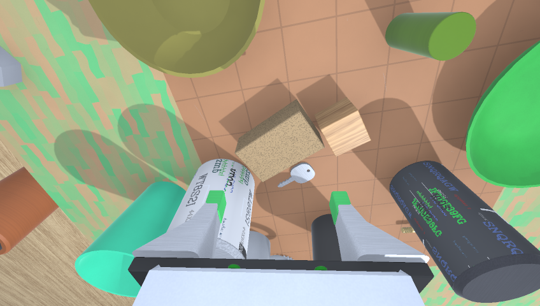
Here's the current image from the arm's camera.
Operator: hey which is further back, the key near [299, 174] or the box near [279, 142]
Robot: The key
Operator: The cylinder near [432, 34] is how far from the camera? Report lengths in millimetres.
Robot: 127 millimetres
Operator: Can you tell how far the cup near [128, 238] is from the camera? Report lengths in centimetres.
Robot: 19 centimetres
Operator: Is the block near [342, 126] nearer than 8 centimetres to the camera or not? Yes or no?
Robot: No
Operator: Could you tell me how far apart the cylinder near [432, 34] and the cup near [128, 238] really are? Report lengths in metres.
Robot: 0.28 metres
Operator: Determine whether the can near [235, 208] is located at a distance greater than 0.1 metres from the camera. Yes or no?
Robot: Yes
